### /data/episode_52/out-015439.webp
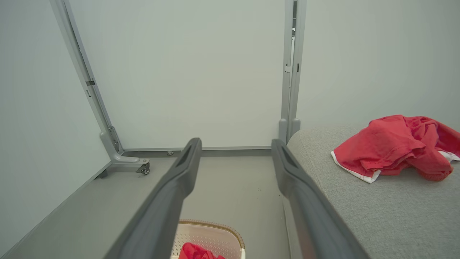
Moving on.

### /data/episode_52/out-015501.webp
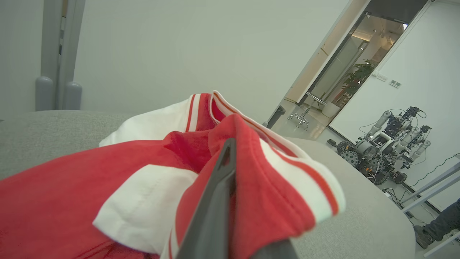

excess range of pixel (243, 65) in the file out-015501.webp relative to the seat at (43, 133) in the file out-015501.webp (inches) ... 21.9
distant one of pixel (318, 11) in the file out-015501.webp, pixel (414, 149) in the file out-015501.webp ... pixel (414, 149) in the file out-015501.webp
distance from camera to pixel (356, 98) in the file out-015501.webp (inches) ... 130.0
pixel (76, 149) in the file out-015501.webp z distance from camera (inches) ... 8.7
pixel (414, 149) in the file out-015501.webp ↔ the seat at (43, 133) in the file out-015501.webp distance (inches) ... 145.5
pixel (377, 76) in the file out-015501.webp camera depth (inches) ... 121.2
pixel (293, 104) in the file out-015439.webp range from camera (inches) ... 33.9
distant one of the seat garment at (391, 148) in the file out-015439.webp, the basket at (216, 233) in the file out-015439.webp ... basket
